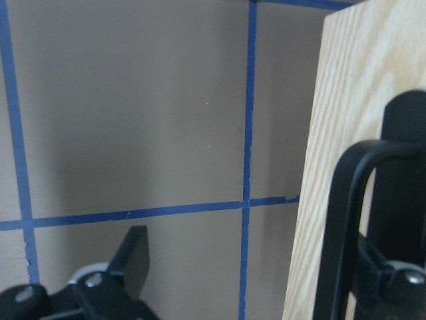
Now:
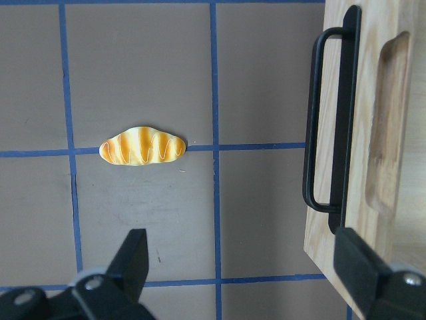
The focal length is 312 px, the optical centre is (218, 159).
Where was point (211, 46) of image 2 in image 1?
[4, 55]
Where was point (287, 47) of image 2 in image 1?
[143, 65]
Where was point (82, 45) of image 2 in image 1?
out of view
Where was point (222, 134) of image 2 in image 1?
[38, 205]
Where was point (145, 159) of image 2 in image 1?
out of view
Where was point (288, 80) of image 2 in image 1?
[147, 116]
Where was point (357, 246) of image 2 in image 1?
on the gripper
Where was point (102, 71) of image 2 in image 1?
out of view
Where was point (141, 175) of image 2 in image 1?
out of view
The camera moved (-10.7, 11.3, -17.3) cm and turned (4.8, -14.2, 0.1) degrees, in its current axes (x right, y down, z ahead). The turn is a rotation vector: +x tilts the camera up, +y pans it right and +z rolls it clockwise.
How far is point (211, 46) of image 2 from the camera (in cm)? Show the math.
Match in image 1: (4, 55)
Lens distortion: small
Corrected for the turn = (4, 55) rotated by (-4.8, 14.2, -0.1) degrees = (106, 94)
Parallax in x = 106 - 211 = -105 px
Pixels from centre = 106 - 218 = -112 px
Depth = (focal length * move right - pixels from centre * move ahead) / parallax = (312 * (-10.7) - (-112) * (-17.3)) / (-105) = (-3338.4 - 1937.6) / (-105) = -5276 / (-105) = 50.2 cm
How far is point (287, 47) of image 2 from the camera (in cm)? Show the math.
Match in image 1: (143, 65)
Lens distortion: small
Corrected for the turn = (143, 65) rotated by (-4.8, 14.2, -0.1) degrees = (222, 95)
Parallax in x = 222 - 287 = -65 px
Pixels from centre = 222 - 218 = 4 px
Depth = (focal length * move right - pixels from centre * move ahead) / parallax = (312 * (-10.7) - 4 * (-17.3)) / (-65) = (-3338.4 - (-69.2)) / (-65) = -3269.2 / (-65) = 50.3 cm
